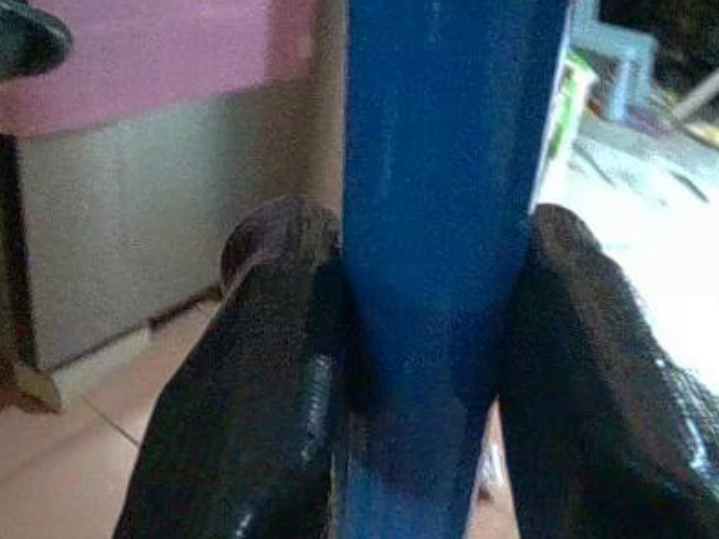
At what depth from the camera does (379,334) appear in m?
0.081

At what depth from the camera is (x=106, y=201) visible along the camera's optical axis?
1051mm

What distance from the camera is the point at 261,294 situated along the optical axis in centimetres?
7.5

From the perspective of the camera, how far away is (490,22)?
0.200ft

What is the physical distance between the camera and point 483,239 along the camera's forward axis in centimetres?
7.3

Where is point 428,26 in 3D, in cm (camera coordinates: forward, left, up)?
(6.1, -0.6, 2.1)

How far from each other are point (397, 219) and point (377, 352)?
0.71 inches

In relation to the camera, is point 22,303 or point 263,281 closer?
point 263,281

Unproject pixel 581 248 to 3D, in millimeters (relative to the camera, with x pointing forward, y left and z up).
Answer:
(83, -25, 2)

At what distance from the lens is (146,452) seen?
0.209ft

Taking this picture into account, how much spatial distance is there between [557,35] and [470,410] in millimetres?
45

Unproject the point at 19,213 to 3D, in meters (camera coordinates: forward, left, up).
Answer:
(0.953, 0.438, 0.073)

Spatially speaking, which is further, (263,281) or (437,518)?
(437,518)

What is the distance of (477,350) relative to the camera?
0.269ft

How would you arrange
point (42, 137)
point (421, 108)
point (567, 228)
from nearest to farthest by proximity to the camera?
point (421, 108) → point (567, 228) → point (42, 137)

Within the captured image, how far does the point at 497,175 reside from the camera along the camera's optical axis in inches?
2.70

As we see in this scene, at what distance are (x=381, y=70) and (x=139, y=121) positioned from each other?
3.406ft

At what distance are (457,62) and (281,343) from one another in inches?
1.17

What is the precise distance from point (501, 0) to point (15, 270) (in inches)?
42.06

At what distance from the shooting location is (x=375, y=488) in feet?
0.322

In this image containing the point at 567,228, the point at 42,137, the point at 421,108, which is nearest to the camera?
the point at 421,108
